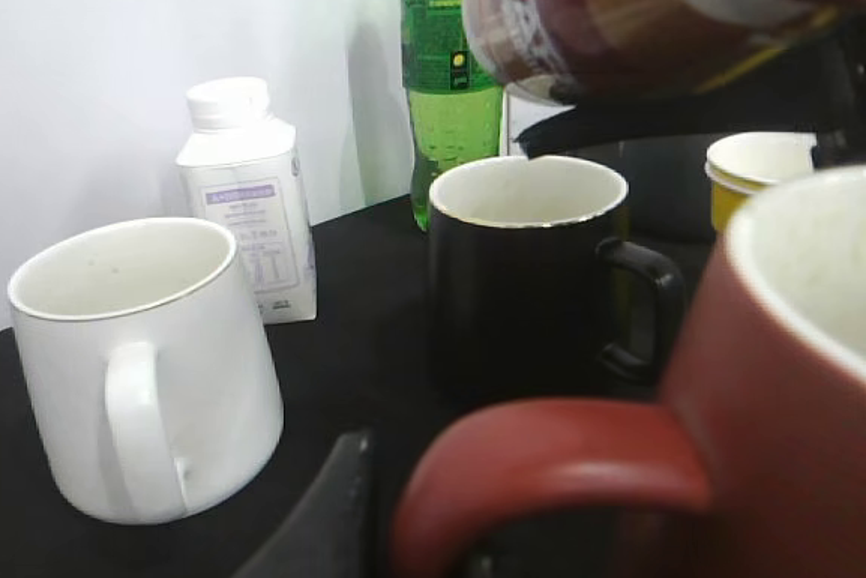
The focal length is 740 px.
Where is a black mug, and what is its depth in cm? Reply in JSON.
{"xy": [527, 252], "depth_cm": 27.5}
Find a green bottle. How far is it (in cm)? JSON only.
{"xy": [454, 96], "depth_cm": 43.2}
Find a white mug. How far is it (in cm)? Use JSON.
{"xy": [140, 335], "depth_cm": 23.4}
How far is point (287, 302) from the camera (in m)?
0.38
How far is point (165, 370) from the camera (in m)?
0.24
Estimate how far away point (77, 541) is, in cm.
26.0
